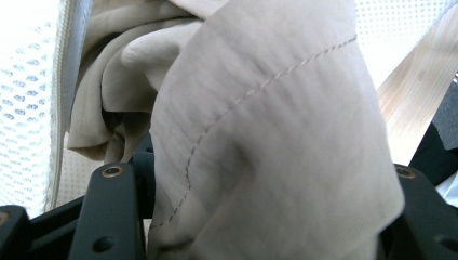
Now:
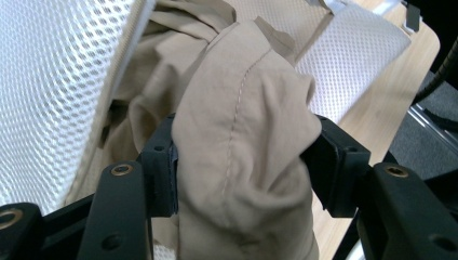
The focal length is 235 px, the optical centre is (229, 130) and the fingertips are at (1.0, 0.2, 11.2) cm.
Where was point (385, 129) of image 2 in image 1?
[429, 93]
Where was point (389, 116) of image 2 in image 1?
[435, 77]
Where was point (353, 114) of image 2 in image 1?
[392, 77]
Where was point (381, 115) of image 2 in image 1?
[426, 76]
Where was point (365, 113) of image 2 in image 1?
[406, 74]
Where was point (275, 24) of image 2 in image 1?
out of view
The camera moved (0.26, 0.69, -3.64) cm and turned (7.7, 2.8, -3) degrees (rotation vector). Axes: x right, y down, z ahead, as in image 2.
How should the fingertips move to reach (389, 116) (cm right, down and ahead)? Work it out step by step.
Same point in image 1: (435, 77)
Lens distortion: small
With the camera's turn undone = (435, 77) rotated by (-7.7, -2.8, 3) degrees = (414, 121)
Parallax in x = 414 - 389 = 25 px
Pixels from centre = 414 - 229 = 185 px
Depth = (focal length * move right - pixels from centre * move ahead) / parallax = (235 * 0.26 - 185 * (-3.64)) / 25 = (61.1 - (-673.4)) / 25 = 734.5 / 25 = 29.4 cm
Right of the camera: about 20.2 cm
Down from the camera: about -1.7 cm
Offset = (right, down, depth) - fingertips = (20.2, -1.7, 29.4) - (1.0, 0.2, 11.2) = (19.2, -1.9, 18.2) cm
Would closing now pinch that exact spot? no
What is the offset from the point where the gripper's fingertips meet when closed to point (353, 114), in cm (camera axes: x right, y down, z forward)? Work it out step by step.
Same point in image 1: (392, 77)
Lens distortion: small
With the camera's turn undone = (392, 77) rotated by (-7.7, -2.8, 3) degrees = (374, 118)
Parallax in x = 374 - 353 = 21 px
Pixels from centre = 374 - 229 = 145 px
Depth = (focal length * move right - pixels from centre * move ahead) / parallax = (235 * 0.26 - 145 * (-3.64)) / 21 = (61.1 - (-527.8)) / 21 = 588.9 / 21 = 28.0 cm
Right of the camera = (x - centre x) * depth / focal length = (353 - 229) * 28.0 / 235 = 14.8 cm
Down from the camera = (y - centre y) * depth / focal length = (114 - 130) * 28.0 / 235 = -1.9 cm
Offset = (right, down, depth) - fingertips = (14.8, -1.9, 28.0) - (1.0, 0.2, 11.2) = (13.8, -2.1, 16.8) cm
Would closing now pinch that exact spot? no
